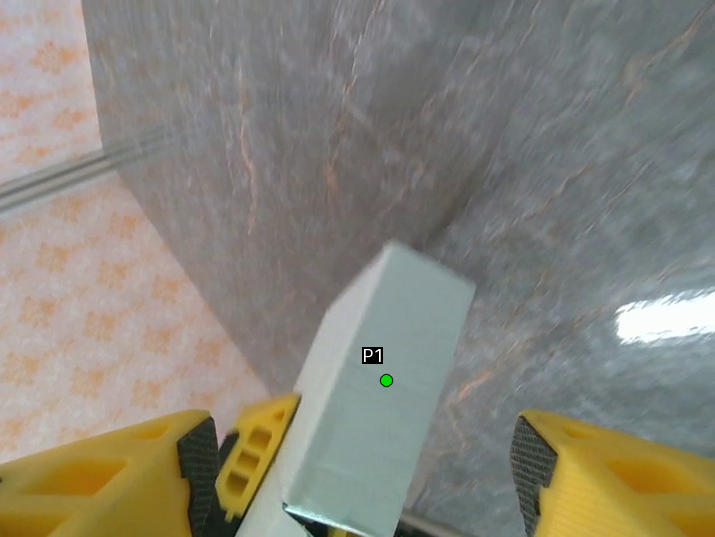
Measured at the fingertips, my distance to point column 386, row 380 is 57mm.
